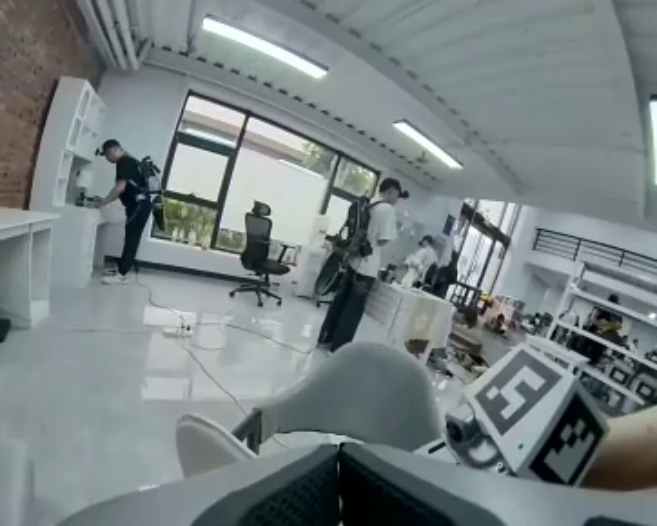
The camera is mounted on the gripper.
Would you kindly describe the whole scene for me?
A tilted, wide-angle view shows a bright room with a glossy pale floor, white walls, a brick wall on the left and long ceiling lights. A few people stand at white furniture around the room, and cables run across the floor. In the foreground are a pale grey chair, dark gripper parts and a white device with black-and-white square markers.

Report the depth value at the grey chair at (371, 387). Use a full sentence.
From the lens, the grey chair at (371, 387) is about 2.1 feet away.

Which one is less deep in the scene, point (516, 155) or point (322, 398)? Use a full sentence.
Checking point (516, 155) against point (322, 398), the one with less depth is point (322, 398).

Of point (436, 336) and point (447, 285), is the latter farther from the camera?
yes

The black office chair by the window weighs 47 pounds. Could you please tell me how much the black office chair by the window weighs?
47 pounds

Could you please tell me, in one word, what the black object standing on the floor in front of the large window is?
Chair

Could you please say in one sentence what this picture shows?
It shows a bright indoor workspace where several people are standing around, some wearing backpacks and head-mounted gear, with chairs, desks and shelves nearby.

